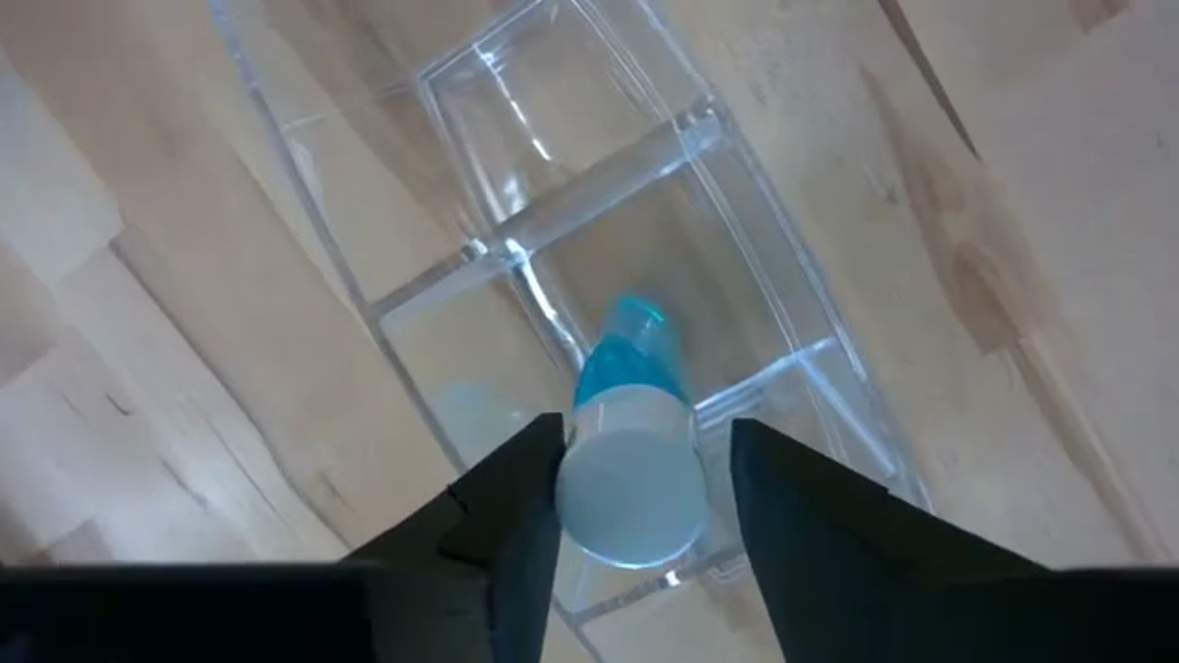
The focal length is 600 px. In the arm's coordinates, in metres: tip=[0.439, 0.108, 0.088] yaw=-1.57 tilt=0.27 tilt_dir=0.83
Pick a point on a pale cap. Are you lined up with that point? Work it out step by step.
Pale cap: pixel (627, 459)
Spot straight below the gripper: (649, 441)
Offset right in the image ≈ 0.000 m
Offset up in the image ≈ 0.005 m (measured in the arm's xy plane; from this camera angle, the point appears below the landing spot)
Image right, in the arm's axes = (cos(yaw), sin(yaw)) = (cos(-1.57), sin(-1.57)) = (0.001, -1.000)
Image up, in the arm's axes = (-sin(yaw), cos(yaw)) = (1.000, 0.001)
Move = offset right · image right + offset up · image up = 0.000 · (0.001, -1.000) + 0.005 · (1.000, 0.001) = (0.005, 0.000) m
Target = tip + move = (0.439, 0.108) + (0.005, 0.000) = (0.444, 0.108) m
Distance to move = √(0.005² + 0.000²) = 0.005 m
Lined up (within 0.02 m)? 0.005 < 0.02, so yes
